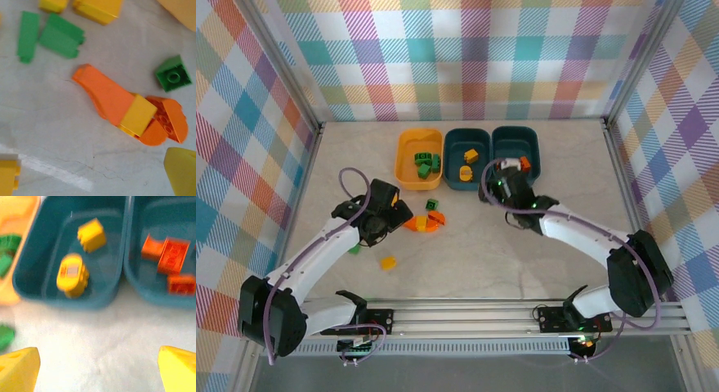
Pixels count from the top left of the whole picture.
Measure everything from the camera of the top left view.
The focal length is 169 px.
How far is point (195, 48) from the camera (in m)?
0.233
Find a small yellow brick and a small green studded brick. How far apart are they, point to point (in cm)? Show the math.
Small yellow brick: pixel (139, 114), depth ≈ 18.3 cm
Small green studded brick: pixel (172, 73), depth ≈ 20.3 cm
Difference across the image ≈ 6.7 cm
Depth difference = 20.3 - 18.3 = 2.0 cm
Total distance = √(difference across the image² + depth difference²) = √(6.7² + 2.0²) = 7.0 cm
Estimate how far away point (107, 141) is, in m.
0.212
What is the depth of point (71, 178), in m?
0.205
